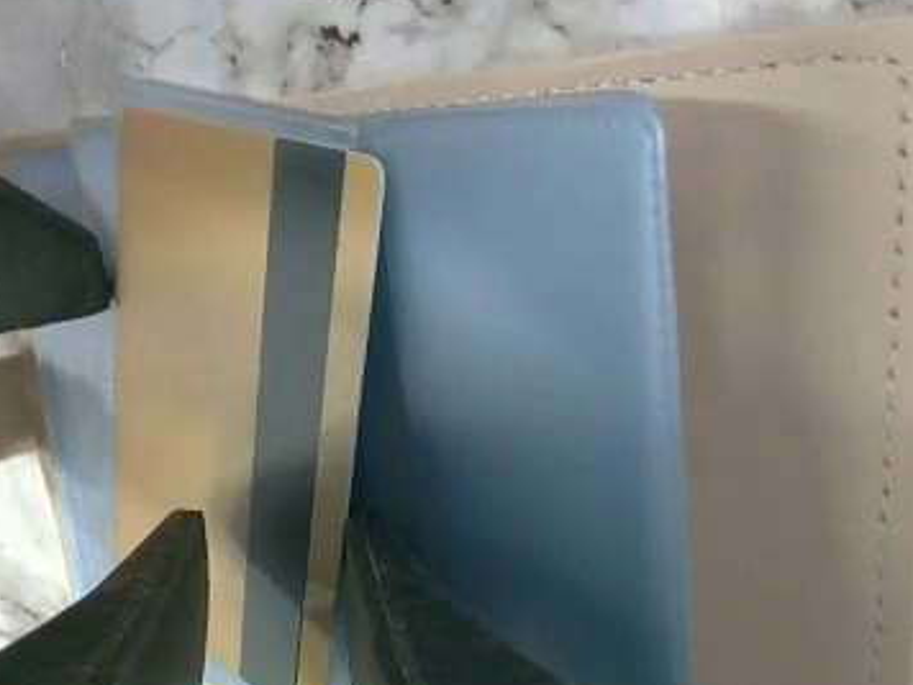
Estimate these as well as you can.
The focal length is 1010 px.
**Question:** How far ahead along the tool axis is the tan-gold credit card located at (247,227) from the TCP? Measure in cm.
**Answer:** 3 cm.

